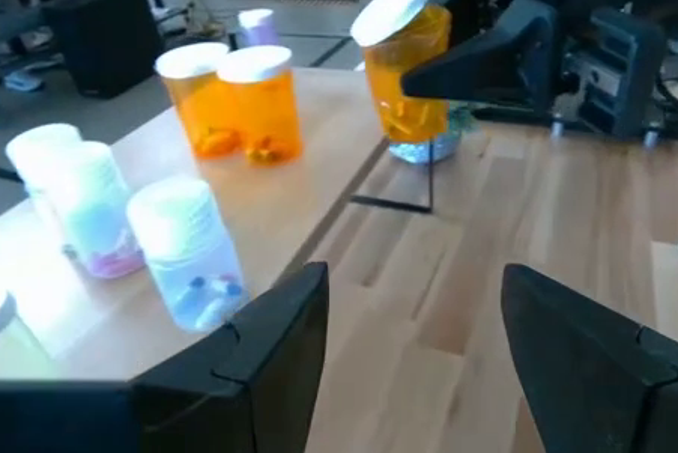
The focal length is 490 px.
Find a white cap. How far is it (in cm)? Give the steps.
Location: (254, 63)
Edge pixels: (218, 70), (290, 58)
Span in the image = √((290 − 218)² + (70 − 58)²) = 73 px
Actual span ≈ 4.4 cm
Depth = focal length × actual span / span in the image = 490 × 4.4 / 73 = 29.5 cm
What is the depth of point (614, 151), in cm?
57.1
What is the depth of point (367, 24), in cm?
27.4
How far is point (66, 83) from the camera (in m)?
3.401
